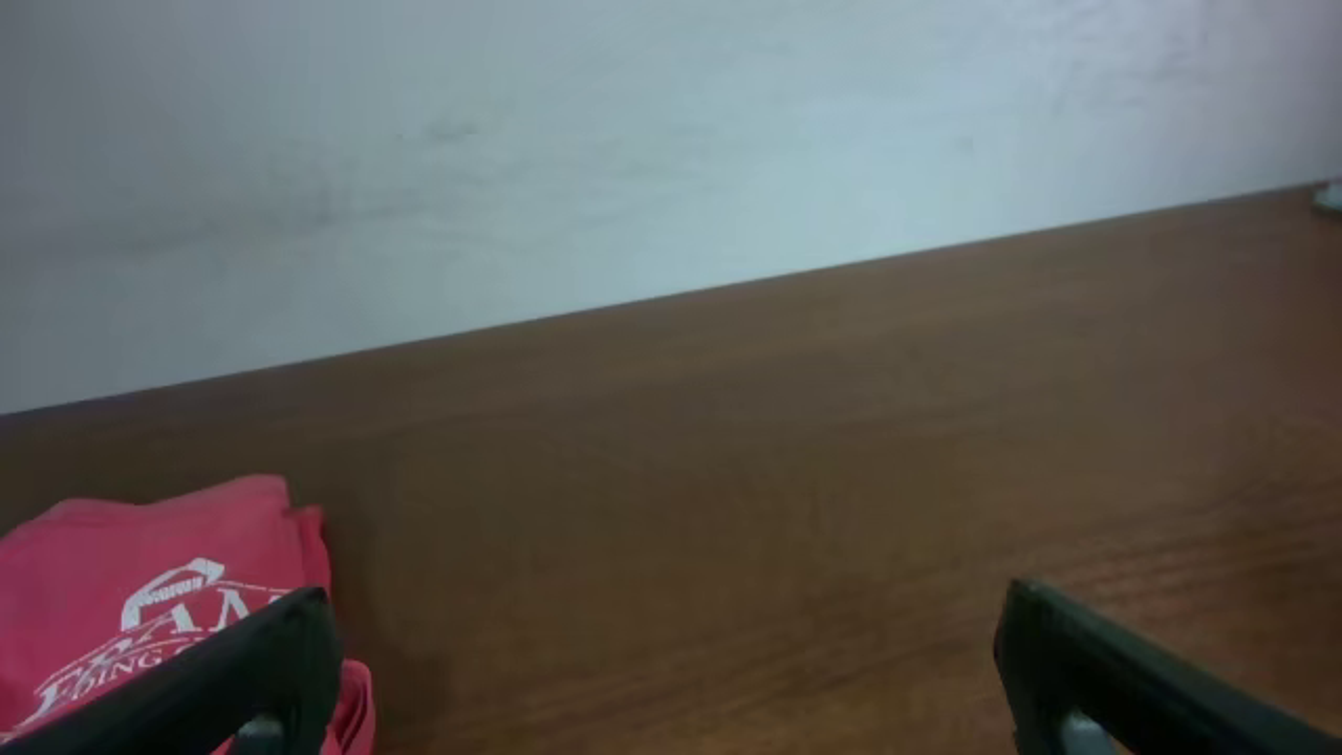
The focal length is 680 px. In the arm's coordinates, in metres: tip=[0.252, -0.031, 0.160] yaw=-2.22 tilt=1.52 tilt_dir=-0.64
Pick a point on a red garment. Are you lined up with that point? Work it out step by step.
Red garment: pixel (128, 577)
Spot straight below the gripper: below the picture
Error right in the picture: about -0.256 m
Error up in the picture: about 0.150 m
Picture right, in the arm's axes = (cos(yaw), sin(yaw)) = (cos(-2.22), sin(-2.22)) = (-0.605, -0.797)
Picture up, in the arm's axes = (-sin(yaw), cos(yaw)) = (0.797, -0.605)
Move = error right * picture right + error up * picture up = -0.256 * (-0.605, -0.797) + 0.150 * (0.797, -0.605) = (0.274, 0.113) m
Target = tip + move = (0.252, -0.031) + (0.274, 0.113) = (0.526, 0.082) m
Length of the move = sqrt(0.274^2 + 0.113^2) = 0.296 m
Lined up (within 0.02 m)? 0.296 >= 0.02, so no
